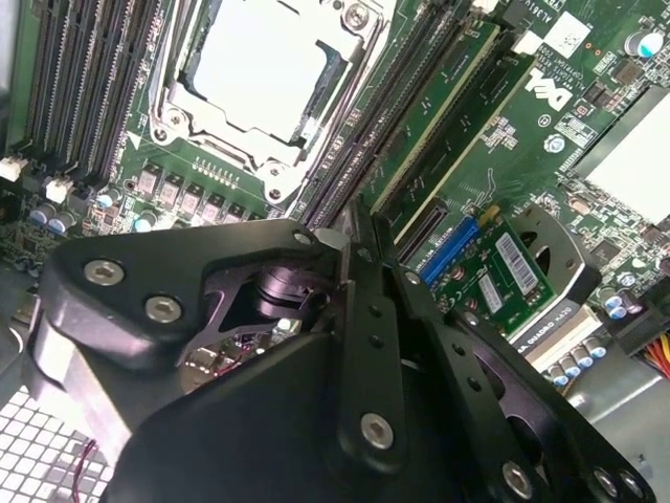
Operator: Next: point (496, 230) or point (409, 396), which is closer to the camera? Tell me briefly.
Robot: For point (496, 230) versus point (409, 396), closer to the camera is point (409, 396).
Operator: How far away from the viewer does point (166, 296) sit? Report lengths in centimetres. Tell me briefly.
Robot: In this image, the depth of point (166, 296) is roughly 7.5 centimeters.
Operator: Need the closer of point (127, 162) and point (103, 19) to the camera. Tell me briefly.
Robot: Of point (127, 162) and point (103, 19), nearest the camera position is point (103, 19).
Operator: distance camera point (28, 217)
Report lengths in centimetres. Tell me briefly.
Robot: The distance from the camera to point (28, 217) is 21.0 centimeters.
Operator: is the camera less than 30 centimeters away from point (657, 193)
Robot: yes
